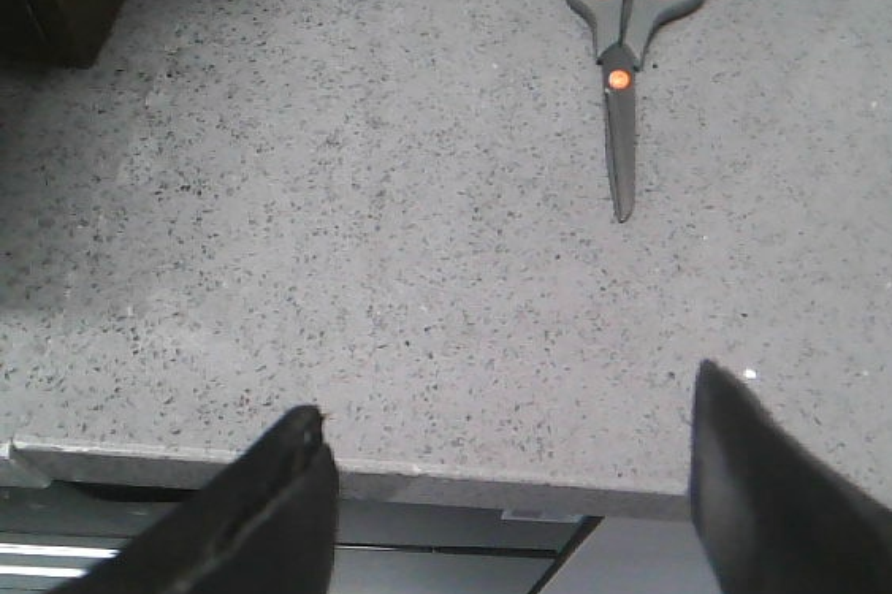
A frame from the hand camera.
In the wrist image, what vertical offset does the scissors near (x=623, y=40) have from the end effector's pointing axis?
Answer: Roughly 1.1 inches up.
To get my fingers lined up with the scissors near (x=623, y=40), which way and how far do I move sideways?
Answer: About 2.2 inches to the right.
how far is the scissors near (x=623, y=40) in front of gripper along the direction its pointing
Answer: 12.3 inches.
